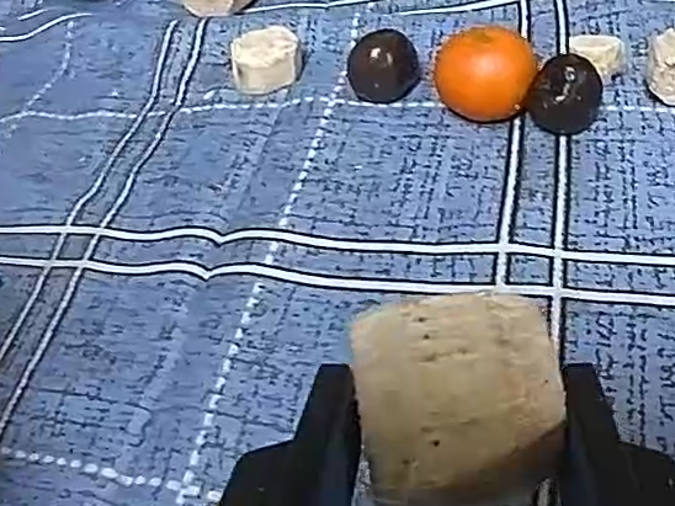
Operator: Is the orange @ (x=483, y=72)'s pixel x-coordinate less than half the image width?
Robot: no
Operator: If the camera were level and pointing due south, would the orange @ (x=483, y=72) be toward the west or east?
Robot: west
